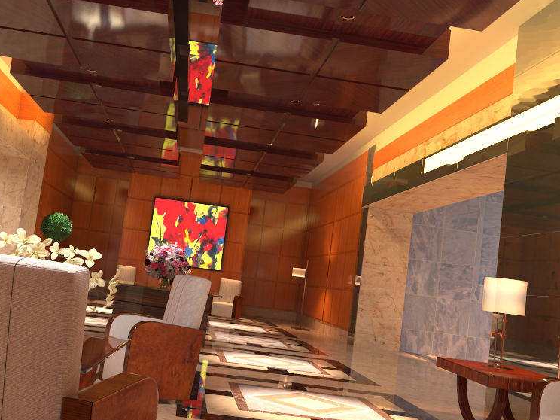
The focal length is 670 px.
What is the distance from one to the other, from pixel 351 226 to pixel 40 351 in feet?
41.3

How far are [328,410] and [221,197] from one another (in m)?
12.4

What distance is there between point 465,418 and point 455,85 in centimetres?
538

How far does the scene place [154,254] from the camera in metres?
9.18

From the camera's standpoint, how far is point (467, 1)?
5.13 meters

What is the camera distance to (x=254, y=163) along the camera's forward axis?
13.1 m

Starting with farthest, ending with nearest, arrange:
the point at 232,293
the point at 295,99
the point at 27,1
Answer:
1. the point at 232,293
2. the point at 295,99
3. the point at 27,1

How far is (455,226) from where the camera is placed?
13.7m

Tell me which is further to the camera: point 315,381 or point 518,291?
point 315,381

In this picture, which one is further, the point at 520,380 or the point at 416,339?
the point at 416,339

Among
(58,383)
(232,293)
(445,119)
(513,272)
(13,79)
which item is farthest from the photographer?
(232,293)

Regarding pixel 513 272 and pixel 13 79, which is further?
pixel 13 79

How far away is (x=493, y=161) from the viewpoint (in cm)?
796

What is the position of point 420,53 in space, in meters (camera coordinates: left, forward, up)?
(-1.31, 6.33, 1.46)

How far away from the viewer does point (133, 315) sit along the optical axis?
5.42 m

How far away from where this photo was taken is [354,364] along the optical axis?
958 cm

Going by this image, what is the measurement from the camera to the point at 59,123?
1146cm

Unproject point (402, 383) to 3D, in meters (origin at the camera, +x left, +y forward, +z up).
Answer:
(-1.47, 8.14, -2.10)

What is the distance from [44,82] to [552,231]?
6.55m

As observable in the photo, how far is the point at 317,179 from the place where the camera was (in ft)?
64.1

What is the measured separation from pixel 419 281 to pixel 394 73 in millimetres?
7299

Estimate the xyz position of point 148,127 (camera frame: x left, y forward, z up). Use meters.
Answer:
(2.27, 11.42, 1.42)

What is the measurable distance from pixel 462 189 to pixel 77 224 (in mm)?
12568
